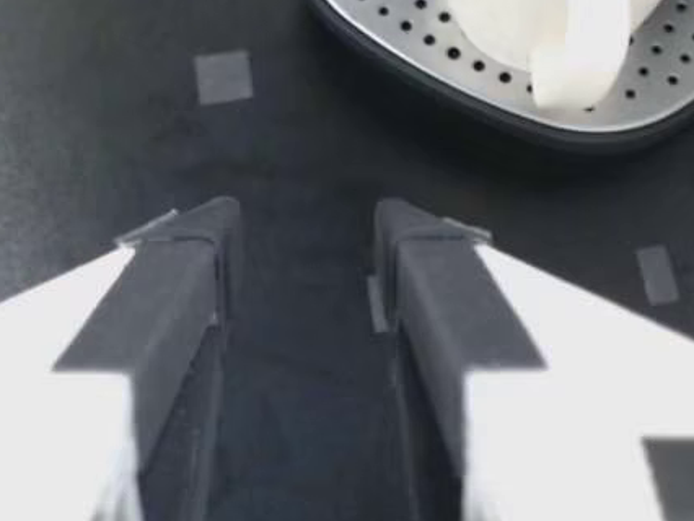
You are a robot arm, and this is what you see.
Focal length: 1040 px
Query: is the camera less than 20 cm away from pixel (113, 26)
Return JSON.
Result: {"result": false}
Query: What's the depth to pixel (88, 69)? Measure in cm. Return JSON.
Result: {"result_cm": 36.7}
Query: How big is the depth gap between pixel (342, 282) and pixel (579, 75)? Measure in cm. Return JSON.
Result: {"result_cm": 7.0}
Query: What's the z-distance of pixel (277, 196) from the camera? Measure in cm. Return JSON.
Result: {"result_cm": 35.4}
Query: Say the depth of pixel (689, 308). Measure in cm. Return JSON.
Result: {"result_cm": 34.3}
Query: What depth would a depth sensor at the camera report for pixel (469, 62)? Measure in cm. Return JSON.
Result: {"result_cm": 33.1}
